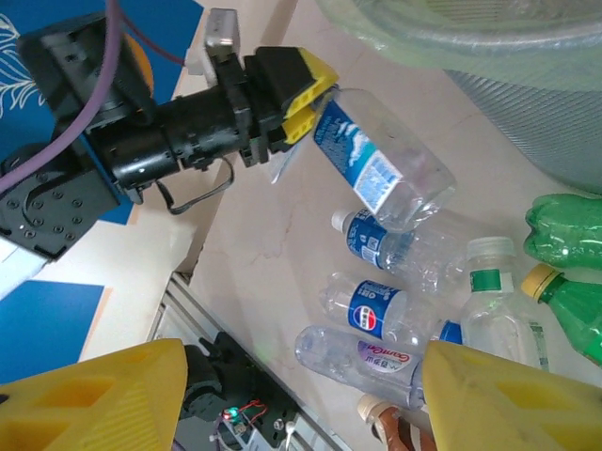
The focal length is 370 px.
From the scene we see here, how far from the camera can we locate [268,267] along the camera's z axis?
586 millimetres

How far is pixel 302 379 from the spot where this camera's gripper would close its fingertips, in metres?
0.438

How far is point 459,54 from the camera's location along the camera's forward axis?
5.34 inches

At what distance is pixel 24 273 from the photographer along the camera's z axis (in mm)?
273

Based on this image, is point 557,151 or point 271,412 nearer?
point 557,151

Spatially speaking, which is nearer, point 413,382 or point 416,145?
point 416,145

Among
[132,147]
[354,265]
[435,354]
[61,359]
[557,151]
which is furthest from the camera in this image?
[61,359]

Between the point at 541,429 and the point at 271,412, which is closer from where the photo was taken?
the point at 541,429

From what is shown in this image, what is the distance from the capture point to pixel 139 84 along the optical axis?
26.4 cm

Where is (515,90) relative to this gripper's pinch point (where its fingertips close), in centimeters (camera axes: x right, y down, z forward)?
(9.5, -9.4, 6.9)

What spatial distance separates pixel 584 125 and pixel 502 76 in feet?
0.241

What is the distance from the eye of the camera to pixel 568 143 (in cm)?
20.8

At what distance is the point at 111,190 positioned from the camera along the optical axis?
28.2 cm

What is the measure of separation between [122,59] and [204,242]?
53.3 cm

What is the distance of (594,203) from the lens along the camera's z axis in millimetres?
283

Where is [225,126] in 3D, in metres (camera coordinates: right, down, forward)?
(-0.059, -0.080, 0.296)

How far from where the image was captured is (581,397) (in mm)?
64

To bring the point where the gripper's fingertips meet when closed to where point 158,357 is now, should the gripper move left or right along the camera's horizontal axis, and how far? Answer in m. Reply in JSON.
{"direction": "left", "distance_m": 0.032}

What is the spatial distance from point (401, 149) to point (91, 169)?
0.730ft

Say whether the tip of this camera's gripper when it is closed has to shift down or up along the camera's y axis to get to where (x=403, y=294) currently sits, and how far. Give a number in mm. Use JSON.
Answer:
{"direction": "down", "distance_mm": 39}

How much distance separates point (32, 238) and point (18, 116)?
0.378 meters

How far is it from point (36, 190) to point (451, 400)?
0.280 m

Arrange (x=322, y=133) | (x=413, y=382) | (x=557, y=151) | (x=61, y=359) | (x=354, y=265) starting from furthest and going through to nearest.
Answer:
(x=61, y=359) → (x=354, y=265) → (x=413, y=382) → (x=322, y=133) → (x=557, y=151)

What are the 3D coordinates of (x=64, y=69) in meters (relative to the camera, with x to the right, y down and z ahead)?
(-0.153, -0.102, 0.238)

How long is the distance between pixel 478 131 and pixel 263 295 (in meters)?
0.374

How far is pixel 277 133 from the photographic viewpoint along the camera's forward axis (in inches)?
12.98

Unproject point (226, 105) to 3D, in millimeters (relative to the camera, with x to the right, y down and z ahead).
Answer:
(-58, -95, 294)
